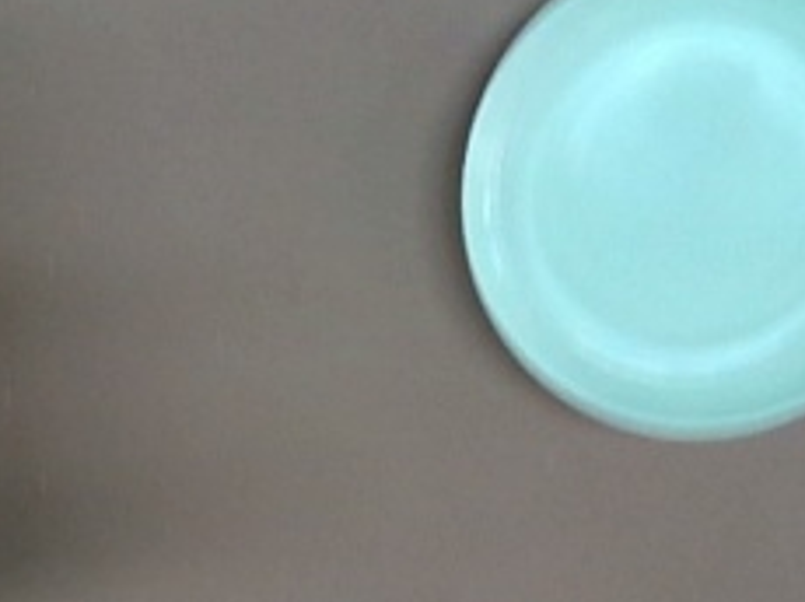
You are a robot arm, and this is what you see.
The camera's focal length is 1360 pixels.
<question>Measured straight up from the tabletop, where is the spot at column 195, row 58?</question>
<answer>It's 0.0 centimetres up.</answer>
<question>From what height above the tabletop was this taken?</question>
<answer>The camera is at 56.6 centimetres.</answer>
